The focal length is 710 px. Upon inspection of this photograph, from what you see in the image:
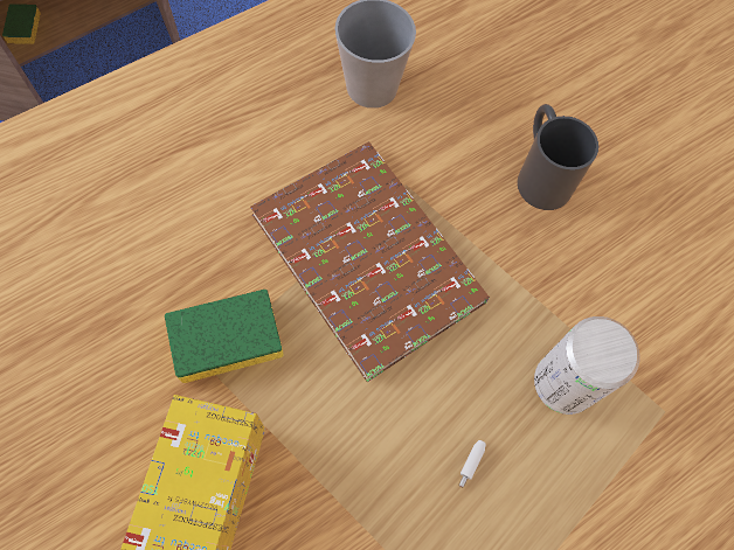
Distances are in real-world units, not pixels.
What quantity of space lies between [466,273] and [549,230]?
0.120 meters

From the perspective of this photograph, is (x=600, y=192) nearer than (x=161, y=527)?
No

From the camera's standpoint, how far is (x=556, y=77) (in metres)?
0.872

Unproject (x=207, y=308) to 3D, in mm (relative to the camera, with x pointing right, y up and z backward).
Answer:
(-157, -33, -714)

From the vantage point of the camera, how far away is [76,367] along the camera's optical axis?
71.8cm

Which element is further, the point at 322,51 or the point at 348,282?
the point at 322,51

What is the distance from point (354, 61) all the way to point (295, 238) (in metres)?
0.199

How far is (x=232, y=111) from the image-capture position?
0.836 meters

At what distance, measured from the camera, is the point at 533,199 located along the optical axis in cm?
79.0

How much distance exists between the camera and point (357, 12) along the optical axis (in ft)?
2.580

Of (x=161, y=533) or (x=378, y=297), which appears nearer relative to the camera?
(x=161, y=533)

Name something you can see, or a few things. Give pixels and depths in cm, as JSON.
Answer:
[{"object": "cup", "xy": [376, 41], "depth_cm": 82.8}, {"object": "sponge", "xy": [222, 335], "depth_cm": 70.4}, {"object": "can", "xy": [587, 366], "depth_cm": 60.7}, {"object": "plug", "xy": [472, 463], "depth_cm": 68.1}]

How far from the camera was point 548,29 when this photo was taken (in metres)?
0.900

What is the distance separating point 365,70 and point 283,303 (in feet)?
0.866

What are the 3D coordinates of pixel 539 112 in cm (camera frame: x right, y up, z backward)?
(19.2, 18.1, -78.2)

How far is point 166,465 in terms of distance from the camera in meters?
0.609

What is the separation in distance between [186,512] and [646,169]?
2.036 ft

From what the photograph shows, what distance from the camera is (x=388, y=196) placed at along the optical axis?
30.63 inches
